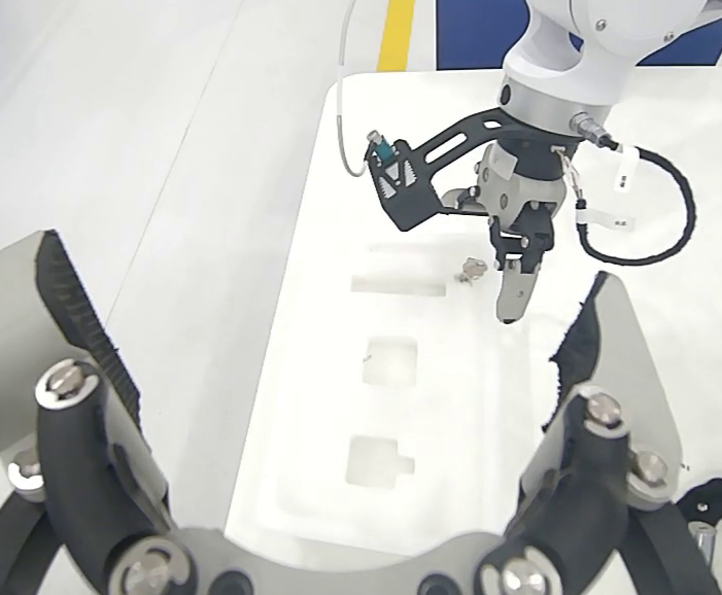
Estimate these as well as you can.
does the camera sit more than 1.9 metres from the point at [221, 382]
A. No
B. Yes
A
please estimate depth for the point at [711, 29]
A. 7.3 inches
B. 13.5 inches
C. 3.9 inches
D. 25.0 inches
D
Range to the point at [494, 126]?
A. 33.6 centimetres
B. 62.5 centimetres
A
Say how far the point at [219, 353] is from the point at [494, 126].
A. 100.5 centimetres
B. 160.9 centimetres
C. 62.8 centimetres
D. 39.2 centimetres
A
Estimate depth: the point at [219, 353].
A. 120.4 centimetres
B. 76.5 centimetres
A
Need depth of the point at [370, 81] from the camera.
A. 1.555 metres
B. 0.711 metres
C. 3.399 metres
B
